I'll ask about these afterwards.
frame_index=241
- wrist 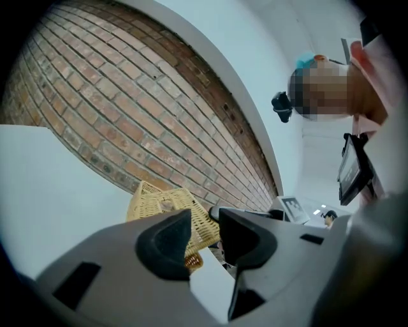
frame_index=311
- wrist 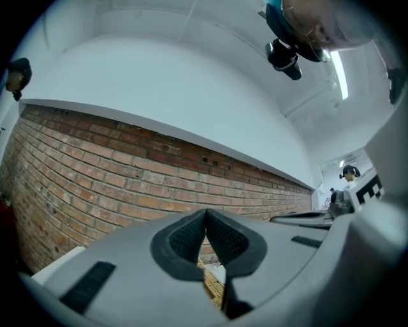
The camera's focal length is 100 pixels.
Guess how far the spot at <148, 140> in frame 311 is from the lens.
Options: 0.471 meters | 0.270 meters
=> 0.471 meters
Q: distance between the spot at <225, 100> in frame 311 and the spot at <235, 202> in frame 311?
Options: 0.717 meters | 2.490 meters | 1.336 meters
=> 0.717 meters
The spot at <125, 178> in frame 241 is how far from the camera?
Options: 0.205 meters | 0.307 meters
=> 0.307 meters
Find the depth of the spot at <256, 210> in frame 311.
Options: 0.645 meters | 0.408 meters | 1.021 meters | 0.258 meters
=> 0.645 meters
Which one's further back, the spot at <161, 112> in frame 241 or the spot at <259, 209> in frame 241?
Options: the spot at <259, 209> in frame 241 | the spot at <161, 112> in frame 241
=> the spot at <259, 209> in frame 241
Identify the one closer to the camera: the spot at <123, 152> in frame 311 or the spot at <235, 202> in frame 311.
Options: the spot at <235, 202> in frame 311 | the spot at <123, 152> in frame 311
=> the spot at <123, 152> in frame 311
